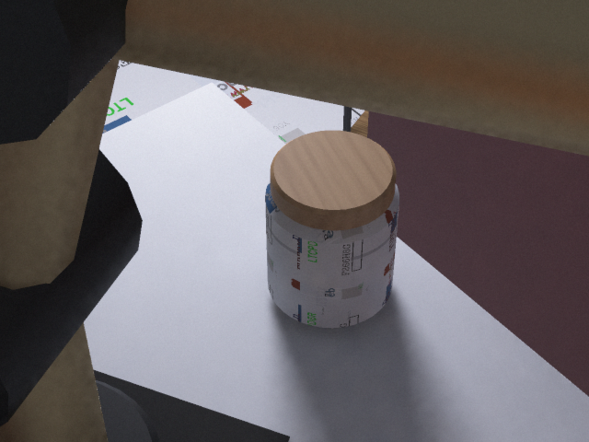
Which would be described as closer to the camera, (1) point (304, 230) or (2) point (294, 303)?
(1) point (304, 230)

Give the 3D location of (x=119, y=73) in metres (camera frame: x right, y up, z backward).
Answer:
(-0.288, 0.243, -1.873)

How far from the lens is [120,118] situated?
179.0 cm

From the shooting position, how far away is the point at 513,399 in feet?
2.024

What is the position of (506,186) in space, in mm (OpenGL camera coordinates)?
(162, 26, -869)

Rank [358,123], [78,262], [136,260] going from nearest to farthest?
[78,262], [136,260], [358,123]

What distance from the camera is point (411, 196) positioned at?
3.225 ft

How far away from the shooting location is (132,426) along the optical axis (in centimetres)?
56.1

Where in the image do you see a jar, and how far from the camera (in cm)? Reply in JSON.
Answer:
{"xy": [331, 228], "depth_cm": 59.3}

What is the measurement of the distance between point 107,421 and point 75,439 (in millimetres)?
69

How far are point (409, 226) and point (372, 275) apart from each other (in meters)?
0.388

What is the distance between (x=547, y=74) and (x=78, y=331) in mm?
245

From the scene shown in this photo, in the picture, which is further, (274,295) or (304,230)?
(274,295)

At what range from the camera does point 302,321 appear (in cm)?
64.7

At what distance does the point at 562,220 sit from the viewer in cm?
83.4

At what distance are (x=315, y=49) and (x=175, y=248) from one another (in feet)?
1.357

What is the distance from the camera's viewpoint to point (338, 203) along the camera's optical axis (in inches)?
23.22

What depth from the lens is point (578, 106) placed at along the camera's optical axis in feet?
0.994
